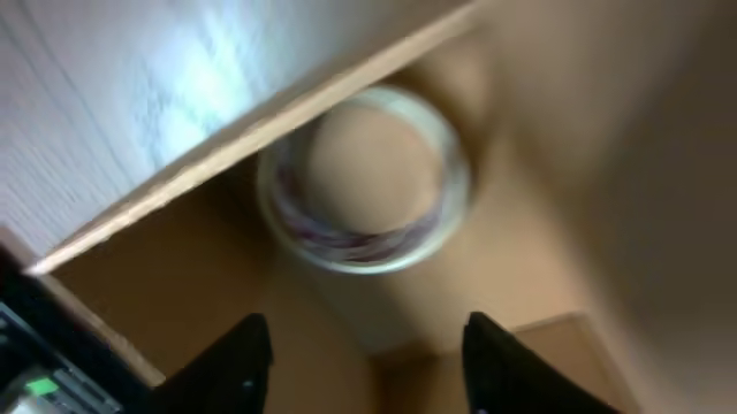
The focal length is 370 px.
Is the surface at (714,190) less than 30cm away from where the picture was taken?
1. Yes 2. No
Answer:
1.
At what distance from the camera does the surface at (713,293) appear?
1. 13cm 2. 8cm 3. 20cm
Answer:
3.
Verify: the surface at (556,346) has smaller depth from the camera than the surface at (337,116).
1. Yes 2. No
Answer:
2.
Depth to the surface at (119,148), please.
1. 20cm 2. 34cm
Answer:
1.
What's the distance from my viewpoint to the surface at (397,163)?
1. 66cm 2. 18cm 3. 127cm 4. 35cm
Answer:
2.
Tell me how far it is between the surface at (397,163) and the surface at (161,166).
1. 19cm 2. 12cm
Answer:
2.
How far would I have to move to get from the surface at (713,293) to the surface at (556,346) in a straight line?
1. 9cm 2. 16cm
Answer:
1.
What is the depth value of the surface at (161,166)?
1. 30cm 2. 20cm
Answer:
2.
